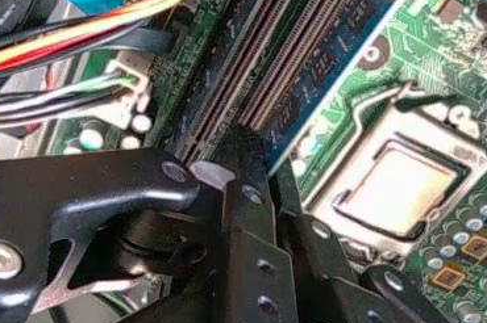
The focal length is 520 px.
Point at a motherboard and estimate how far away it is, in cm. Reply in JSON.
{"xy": [442, 96], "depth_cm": 17.4}
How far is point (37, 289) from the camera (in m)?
0.07
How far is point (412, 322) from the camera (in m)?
0.11
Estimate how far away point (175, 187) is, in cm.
11.6
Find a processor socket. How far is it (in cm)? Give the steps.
Pixel: (402, 176)
Edge pixels: (347, 238), (444, 126)
Size in pixels = √((444 − 347)² + (238 − 126)²) = 148 px
True size ≈ 5.5 cm
Depth = focal length × true size / size in pixels = 520 × 5.5 / 148 = 19.3 cm
